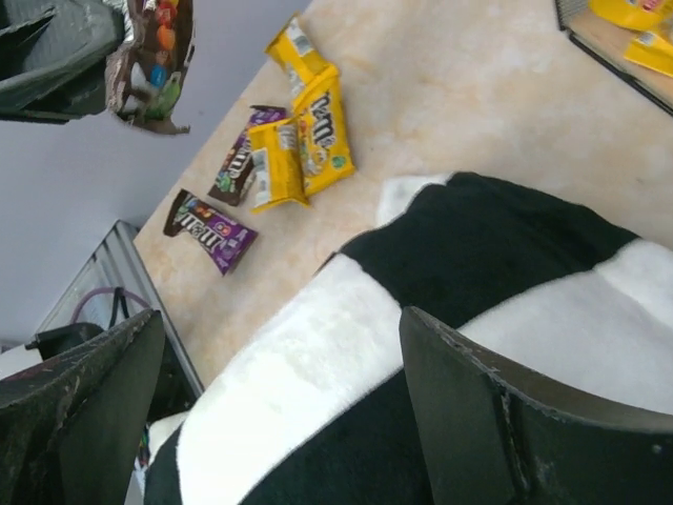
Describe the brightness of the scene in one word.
bright

Between the surface at (646, 187) and the purple bag seen at (209, 226), which is nearer the lens? Reply in plain English.
Of the purple bag seen at (209, 226) and the surface at (646, 187), the one in front from the camera's view is the surface at (646, 187).

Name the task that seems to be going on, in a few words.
sorting candy packets

Give me the range from the camera to the surface at (327, 93). Reply in plain English.
The depth at the surface at (327, 93) is 49.6 cm.

Could you estimate how far the spot seen at (500, 253) is from the camera? Reply in plain English.
As far as I can tell, the spot seen at (500, 253) is 24.0 cm from the camera.

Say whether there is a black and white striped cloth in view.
yes, there is

